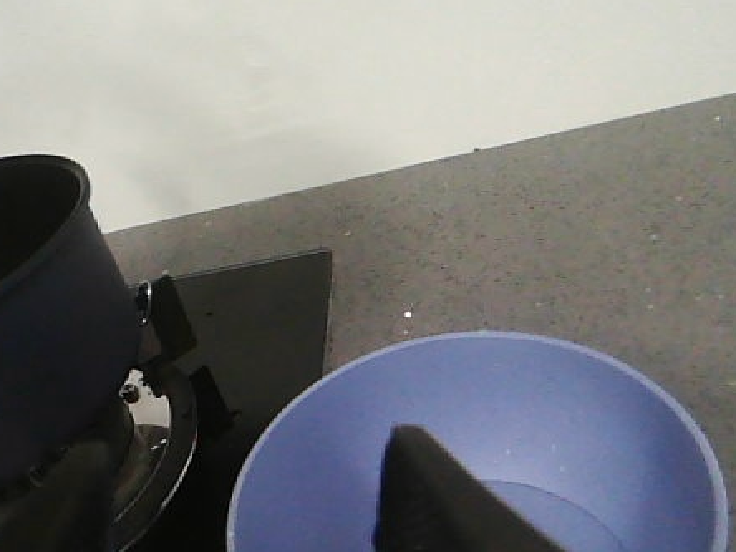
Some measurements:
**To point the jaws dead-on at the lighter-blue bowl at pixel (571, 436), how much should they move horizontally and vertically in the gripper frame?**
Right: 12 centimetres / down: 9 centimetres.

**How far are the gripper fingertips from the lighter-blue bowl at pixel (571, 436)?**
22 centimetres.

